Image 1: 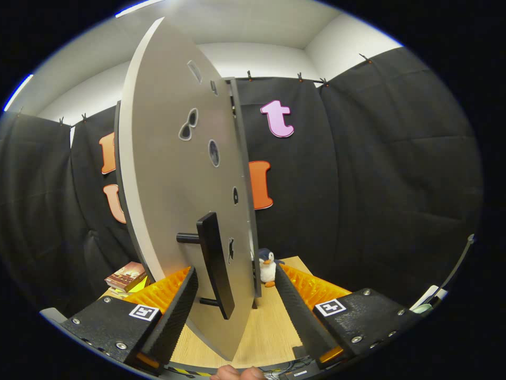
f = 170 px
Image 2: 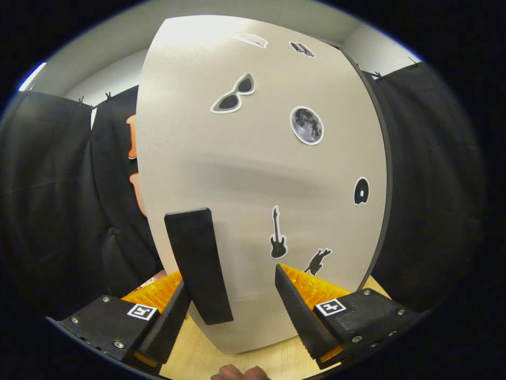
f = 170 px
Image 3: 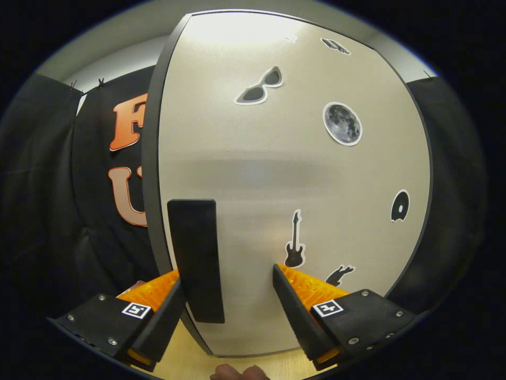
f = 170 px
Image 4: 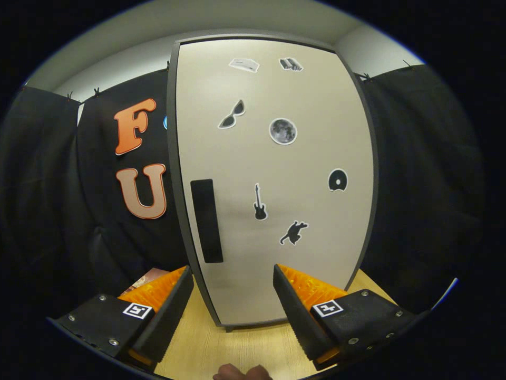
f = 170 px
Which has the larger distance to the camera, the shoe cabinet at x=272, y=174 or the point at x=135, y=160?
The point at x=135, y=160.
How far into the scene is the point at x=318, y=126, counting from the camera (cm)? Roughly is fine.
25 centimetres.
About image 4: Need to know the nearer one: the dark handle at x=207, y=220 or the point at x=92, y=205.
The dark handle at x=207, y=220.
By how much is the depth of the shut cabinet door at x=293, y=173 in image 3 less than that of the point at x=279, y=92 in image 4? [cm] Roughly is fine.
9 centimetres.
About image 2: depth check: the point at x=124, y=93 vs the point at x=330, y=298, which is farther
The point at x=124, y=93.
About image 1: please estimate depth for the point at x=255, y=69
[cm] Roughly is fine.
104 centimetres.
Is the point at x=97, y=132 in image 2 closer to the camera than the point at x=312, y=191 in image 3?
No.
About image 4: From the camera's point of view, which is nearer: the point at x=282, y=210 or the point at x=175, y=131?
The point at x=175, y=131.
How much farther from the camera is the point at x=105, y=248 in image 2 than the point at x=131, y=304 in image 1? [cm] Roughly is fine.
63 centimetres.
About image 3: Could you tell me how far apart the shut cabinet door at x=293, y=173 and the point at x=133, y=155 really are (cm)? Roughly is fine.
69 centimetres.
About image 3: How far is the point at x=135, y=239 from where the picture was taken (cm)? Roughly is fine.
60 centimetres.
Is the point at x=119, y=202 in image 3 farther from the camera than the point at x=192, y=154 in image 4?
Yes.
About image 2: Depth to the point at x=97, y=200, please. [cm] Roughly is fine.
70 centimetres.
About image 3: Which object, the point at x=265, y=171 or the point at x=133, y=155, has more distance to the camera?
The point at x=133, y=155.
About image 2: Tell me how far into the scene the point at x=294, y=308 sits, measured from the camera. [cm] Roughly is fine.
9 centimetres.
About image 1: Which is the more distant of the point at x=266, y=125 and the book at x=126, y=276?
The point at x=266, y=125.
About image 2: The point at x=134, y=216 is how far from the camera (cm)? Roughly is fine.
75 centimetres.
